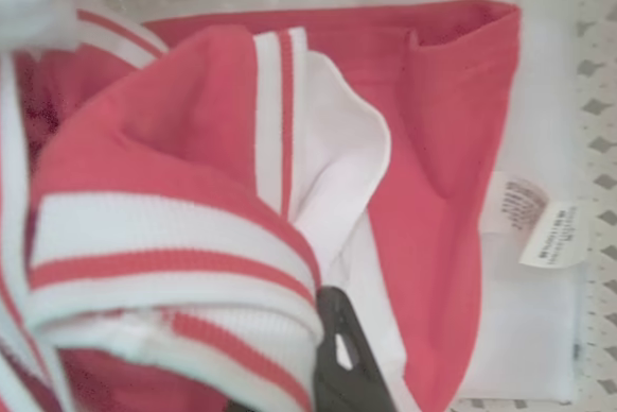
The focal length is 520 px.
the label at (558, 242) width	2 centimetres.
lens-to-label at (558, 242) distance	19 centimetres.
